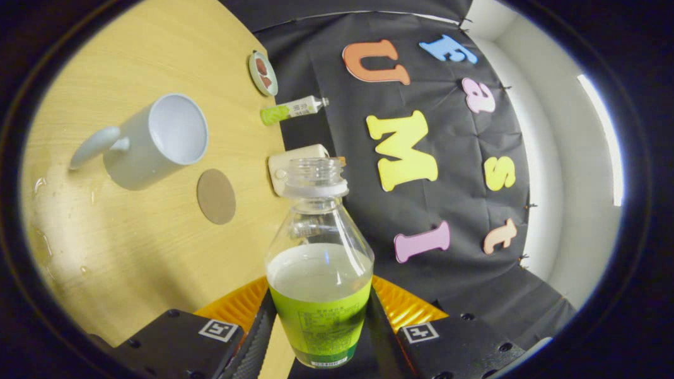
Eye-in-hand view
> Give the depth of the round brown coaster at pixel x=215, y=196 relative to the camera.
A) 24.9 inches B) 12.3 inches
B) 12.3 inches
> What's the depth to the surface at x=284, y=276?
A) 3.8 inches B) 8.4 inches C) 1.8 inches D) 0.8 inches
A) 3.8 inches
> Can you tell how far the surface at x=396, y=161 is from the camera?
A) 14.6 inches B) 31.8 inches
B) 31.8 inches
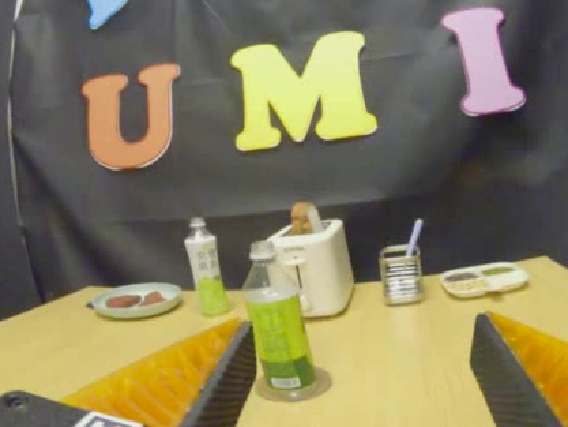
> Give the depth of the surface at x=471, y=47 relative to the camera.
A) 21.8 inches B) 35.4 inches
B) 35.4 inches
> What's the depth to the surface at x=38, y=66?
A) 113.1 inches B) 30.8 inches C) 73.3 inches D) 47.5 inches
D) 47.5 inches
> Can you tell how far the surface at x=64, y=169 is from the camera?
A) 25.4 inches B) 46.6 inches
B) 46.6 inches
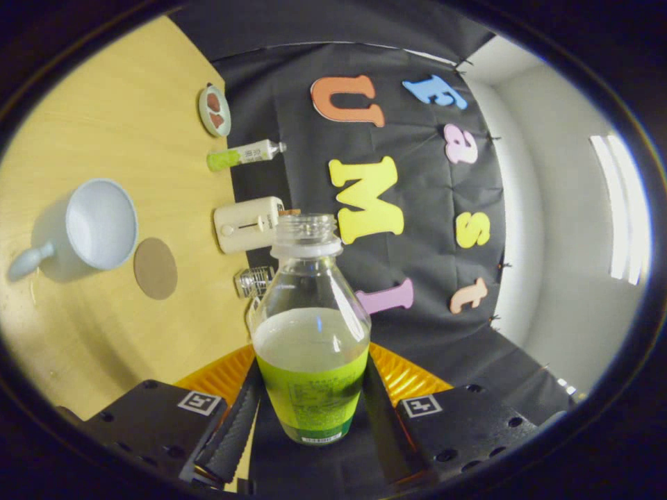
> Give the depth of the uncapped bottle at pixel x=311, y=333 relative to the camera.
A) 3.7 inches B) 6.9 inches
A) 3.7 inches
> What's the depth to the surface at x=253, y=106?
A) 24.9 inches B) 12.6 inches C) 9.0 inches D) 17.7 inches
A) 24.9 inches
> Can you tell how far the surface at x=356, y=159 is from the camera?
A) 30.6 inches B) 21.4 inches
A) 30.6 inches
